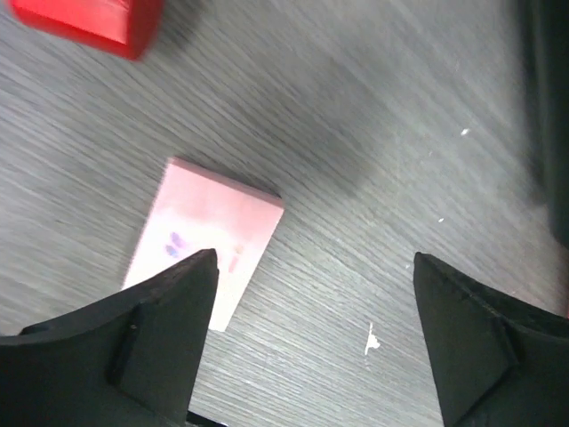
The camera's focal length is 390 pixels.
> How far away does the red block at x=109, y=24 sit from the point where this was shot? A rough figure will do. Tell me briefly.
The red block at x=109, y=24 sits about 11 cm away.
> Should the end effector go left or right so it's aligned with the red block at x=109, y=24? Tell me briefly.
Pretty sure it's left.
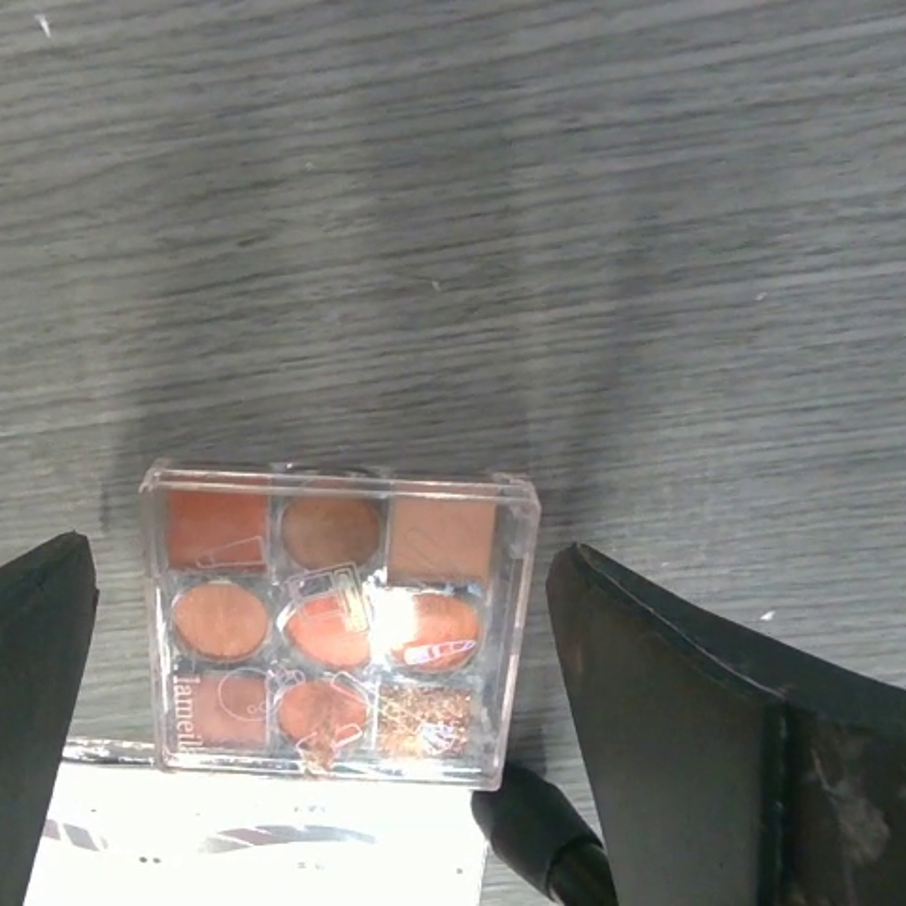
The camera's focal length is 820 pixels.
> How far away does the palette at x=336, y=574 sit from the point where this was shot? A rough figure will do. Tell me briefly.
The palette at x=336, y=574 sits about 16 cm away.
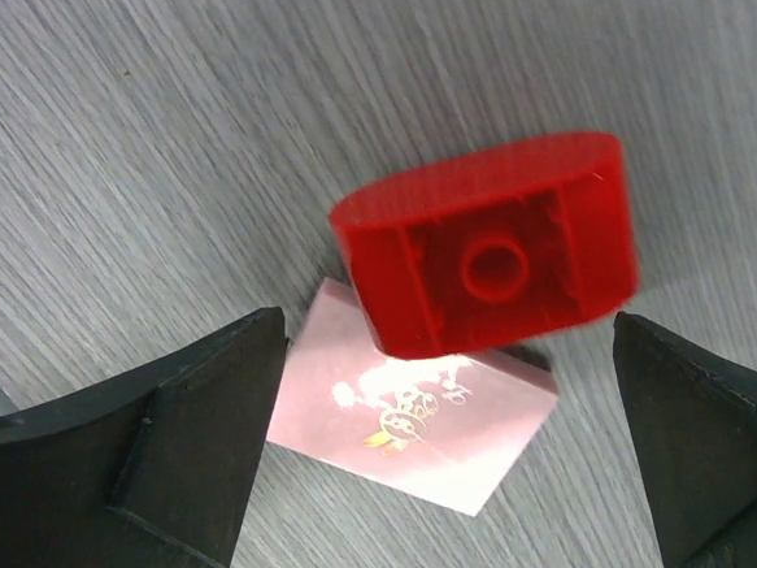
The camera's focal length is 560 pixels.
> How far away does the red block at x=486, y=237 sit from the point where this was shot? A rough figure will do. Tell me briefly.
The red block at x=486, y=237 sits about 11 cm away.
